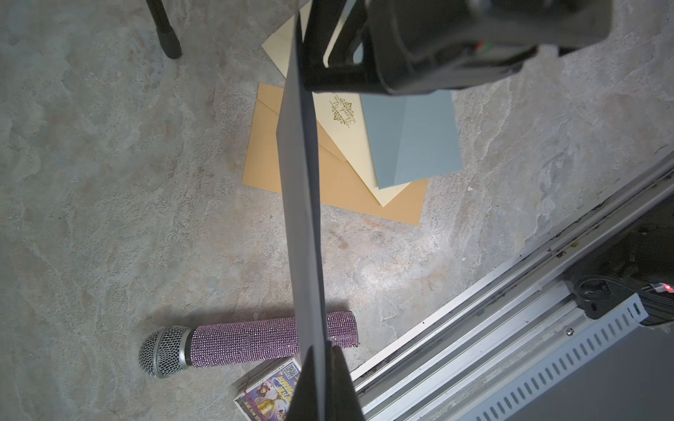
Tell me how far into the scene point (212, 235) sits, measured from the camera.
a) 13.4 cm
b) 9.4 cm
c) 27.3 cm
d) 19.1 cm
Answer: c
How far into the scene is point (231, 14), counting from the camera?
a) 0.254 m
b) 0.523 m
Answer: a
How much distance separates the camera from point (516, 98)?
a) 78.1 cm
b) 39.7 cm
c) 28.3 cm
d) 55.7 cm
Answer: c
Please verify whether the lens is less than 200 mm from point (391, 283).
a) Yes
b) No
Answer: b
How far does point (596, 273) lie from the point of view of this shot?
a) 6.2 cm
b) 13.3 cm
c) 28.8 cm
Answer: c
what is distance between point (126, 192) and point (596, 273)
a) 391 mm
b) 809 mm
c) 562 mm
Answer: c
